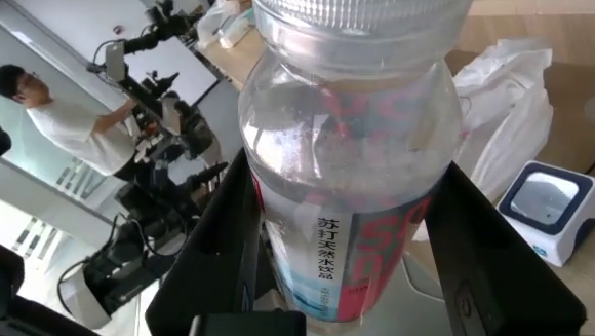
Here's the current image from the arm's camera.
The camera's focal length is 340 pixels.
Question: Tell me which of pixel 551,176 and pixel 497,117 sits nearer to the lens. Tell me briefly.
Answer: Pixel 551,176 is the nearer one.

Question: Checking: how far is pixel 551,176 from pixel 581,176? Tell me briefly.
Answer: Estimated: 33 millimetres.

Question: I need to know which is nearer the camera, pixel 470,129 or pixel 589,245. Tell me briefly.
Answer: The closer one is pixel 589,245.

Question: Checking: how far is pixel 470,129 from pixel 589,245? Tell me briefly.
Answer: My estimate is 293 millimetres.

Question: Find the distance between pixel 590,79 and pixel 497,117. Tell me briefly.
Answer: About 154 millimetres apart.

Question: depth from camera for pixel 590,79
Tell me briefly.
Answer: It's 554 millimetres away.

